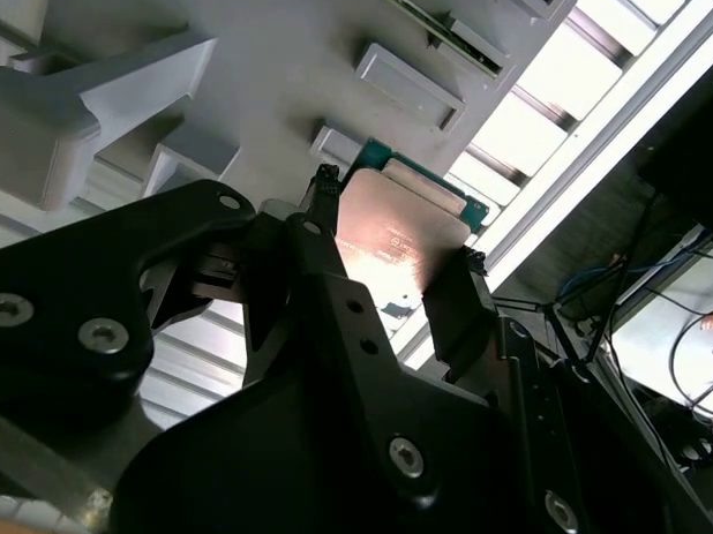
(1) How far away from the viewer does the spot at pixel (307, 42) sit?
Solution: 22.8 centimeters.
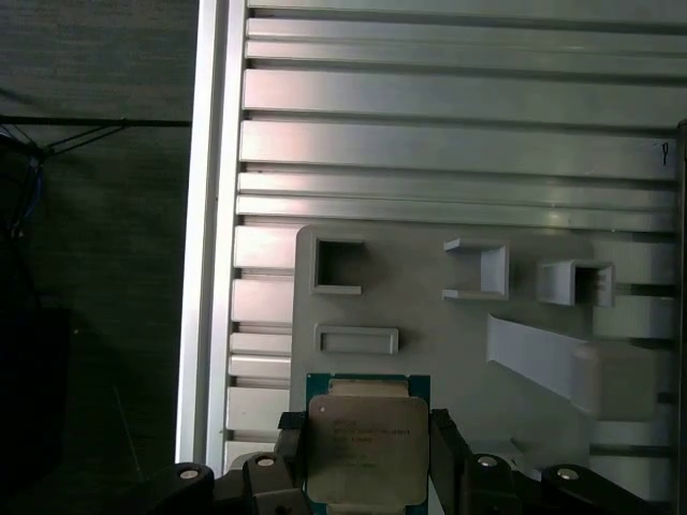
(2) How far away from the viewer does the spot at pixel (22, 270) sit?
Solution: 114.5 centimeters.
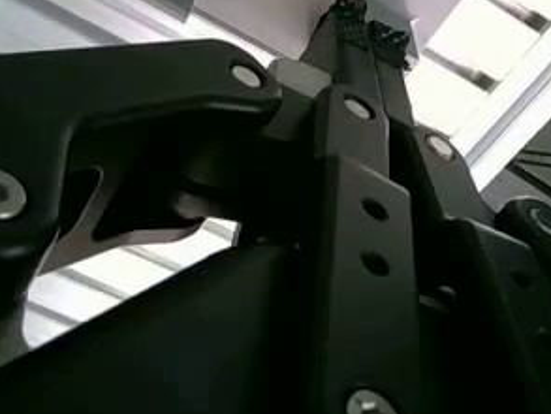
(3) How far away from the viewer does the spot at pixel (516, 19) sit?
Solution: 34.8 centimeters.
